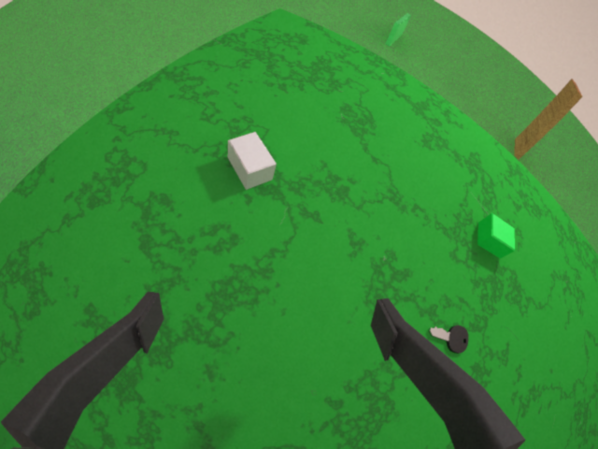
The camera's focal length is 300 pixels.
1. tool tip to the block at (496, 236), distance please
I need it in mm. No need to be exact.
219
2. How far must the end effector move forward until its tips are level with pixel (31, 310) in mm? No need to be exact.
18
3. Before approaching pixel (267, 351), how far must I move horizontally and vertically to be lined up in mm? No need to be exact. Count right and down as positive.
(0, 52)
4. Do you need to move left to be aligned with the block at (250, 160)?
yep
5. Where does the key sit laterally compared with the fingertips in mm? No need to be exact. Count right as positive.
141
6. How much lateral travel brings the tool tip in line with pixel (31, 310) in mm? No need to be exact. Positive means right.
-166
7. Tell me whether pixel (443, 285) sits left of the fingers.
nope
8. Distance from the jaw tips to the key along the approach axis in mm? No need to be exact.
40
